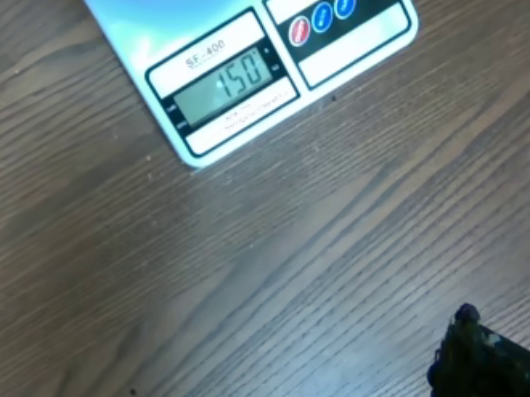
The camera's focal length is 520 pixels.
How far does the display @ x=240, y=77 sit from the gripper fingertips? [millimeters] 207 millimeters.
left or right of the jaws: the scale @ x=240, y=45 Right.
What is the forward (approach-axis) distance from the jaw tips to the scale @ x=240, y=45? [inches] 8.2 inches.
